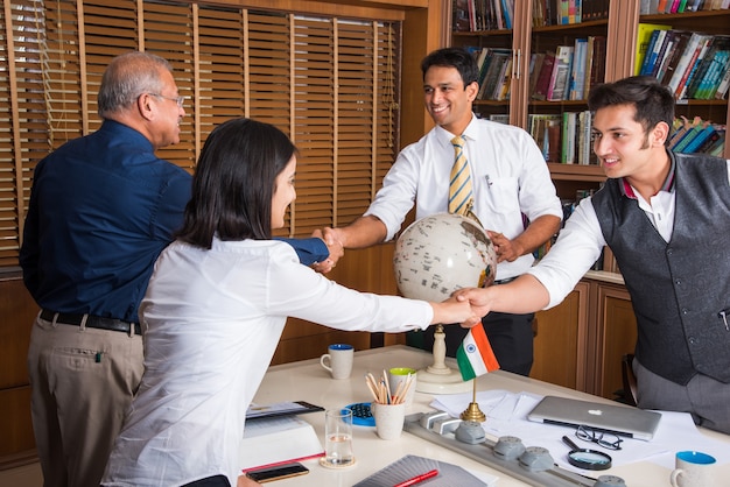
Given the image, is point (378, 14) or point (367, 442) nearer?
point (367, 442)

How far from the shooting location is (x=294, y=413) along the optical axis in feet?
7.16

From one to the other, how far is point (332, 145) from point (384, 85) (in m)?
0.54

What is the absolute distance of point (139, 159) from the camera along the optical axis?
2.49 metres

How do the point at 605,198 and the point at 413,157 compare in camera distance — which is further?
the point at 413,157

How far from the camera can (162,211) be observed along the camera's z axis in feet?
8.06

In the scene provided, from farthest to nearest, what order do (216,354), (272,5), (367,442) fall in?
(272,5) > (367,442) > (216,354)

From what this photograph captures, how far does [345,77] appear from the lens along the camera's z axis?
15.7ft

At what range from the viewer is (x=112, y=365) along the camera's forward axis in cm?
249

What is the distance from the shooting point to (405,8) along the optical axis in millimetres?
4840

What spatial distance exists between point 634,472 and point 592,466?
96mm

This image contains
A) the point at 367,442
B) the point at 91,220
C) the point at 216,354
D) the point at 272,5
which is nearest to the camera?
the point at 216,354

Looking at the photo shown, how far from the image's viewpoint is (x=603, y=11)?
13.5 ft

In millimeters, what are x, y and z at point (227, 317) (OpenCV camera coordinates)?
(-289, 156, 1709)

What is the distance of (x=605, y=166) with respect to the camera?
2430mm

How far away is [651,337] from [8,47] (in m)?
2.90

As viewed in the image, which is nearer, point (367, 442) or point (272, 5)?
point (367, 442)

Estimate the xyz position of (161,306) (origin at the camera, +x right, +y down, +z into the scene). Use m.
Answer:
(-0.44, 0.14, 1.75)

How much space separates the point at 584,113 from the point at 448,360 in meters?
2.04

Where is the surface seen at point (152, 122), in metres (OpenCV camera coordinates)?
(-0.69, -0.39, 2.65)

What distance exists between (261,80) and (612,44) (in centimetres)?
183

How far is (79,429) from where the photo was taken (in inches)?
99.0

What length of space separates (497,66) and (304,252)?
244 centimetres
